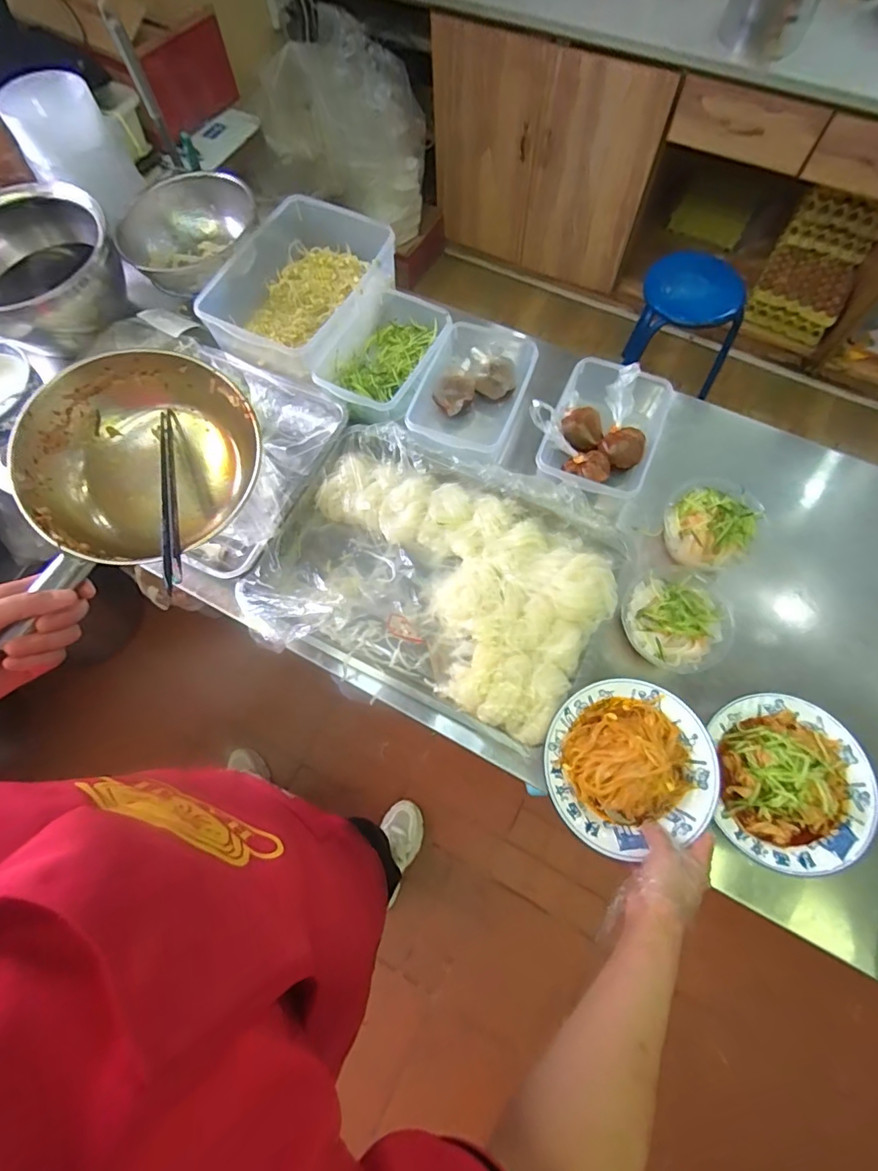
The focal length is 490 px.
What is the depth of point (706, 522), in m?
0.678
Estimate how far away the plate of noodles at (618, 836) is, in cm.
57.7
